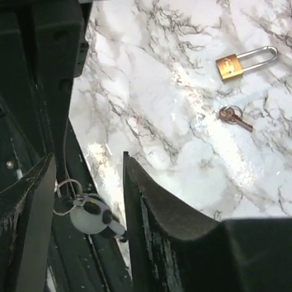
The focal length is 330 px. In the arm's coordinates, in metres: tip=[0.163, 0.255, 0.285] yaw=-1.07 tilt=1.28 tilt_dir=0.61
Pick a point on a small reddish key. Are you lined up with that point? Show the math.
Small reddish key: at (234, 117)
Where the gripper would land if it went straight down: (174, 217)
Error right in the picture ≈ 0.085 m
Error up in the picture ≈ 0.114 m
Picture right, in the arm's axes = (cos(yaw), sin(yaw)) = (cos(-1.07), sin(-1.07)) = (0.480, -0.877)
Picture up, in the arm's axes = (-sin(yaw), cos(yaw)) = (0.877, 0.480)
Move = error right * picture right + error up * picture up = 0.085 * (0.480, -0.877) + 0.114 * (0.877, 0.480) = (0.141, -0.020) m
Target = tip + move = (0.163, 0.255) + (0.141, -0.020) = (0.304, 0.235) m
Distance to move = sqrt(0.141^2 + (-0.020)^2) = 0.142 m
Lined up (within 0.02 m)? 0.142 >= 0.02, so no
